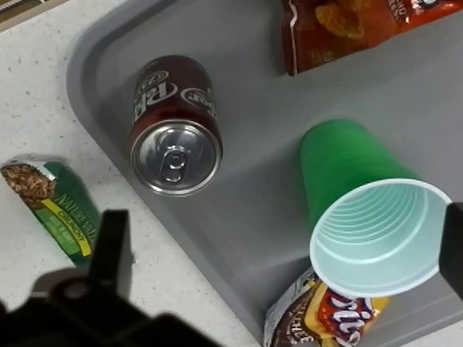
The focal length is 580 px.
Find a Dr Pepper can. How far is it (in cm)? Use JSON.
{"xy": [177, 122], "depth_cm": 33.6}
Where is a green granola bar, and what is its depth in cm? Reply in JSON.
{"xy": [65, 209], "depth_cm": 46.1}
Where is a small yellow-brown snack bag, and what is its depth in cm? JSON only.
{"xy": [339, 313], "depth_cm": 52.3}
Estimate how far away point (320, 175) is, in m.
0.392
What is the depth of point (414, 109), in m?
0.449
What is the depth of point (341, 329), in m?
0.529
